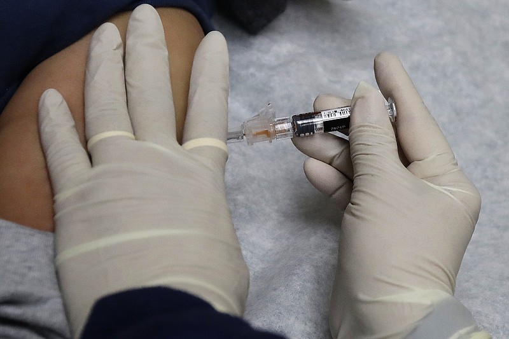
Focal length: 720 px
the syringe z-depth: 44 cm
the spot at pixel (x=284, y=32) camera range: 59 cm
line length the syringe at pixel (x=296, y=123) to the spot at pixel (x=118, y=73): 11 cm
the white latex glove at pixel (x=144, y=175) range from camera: 38 cm
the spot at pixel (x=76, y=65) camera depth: 43 cm
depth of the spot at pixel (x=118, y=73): 42 cm
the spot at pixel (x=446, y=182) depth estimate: 43 cm
